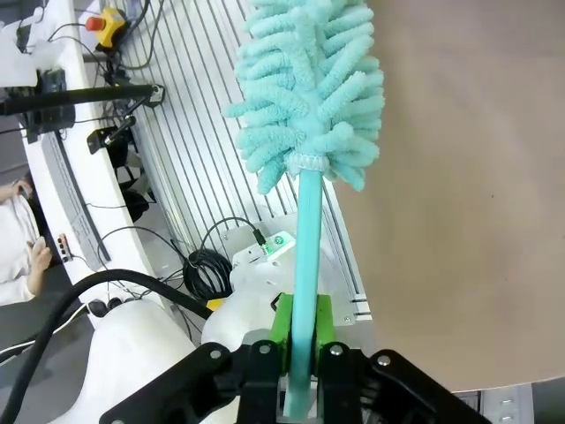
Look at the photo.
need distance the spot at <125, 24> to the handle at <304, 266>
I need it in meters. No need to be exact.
approximately 0.66 meters
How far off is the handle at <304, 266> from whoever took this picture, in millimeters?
approximately 123 millimeters
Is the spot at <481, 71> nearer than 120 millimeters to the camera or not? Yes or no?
no
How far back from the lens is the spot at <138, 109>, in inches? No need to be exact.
approximately 25 inches
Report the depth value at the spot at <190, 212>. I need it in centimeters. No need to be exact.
approximately 66 centimeters
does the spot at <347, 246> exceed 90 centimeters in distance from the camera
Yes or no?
no
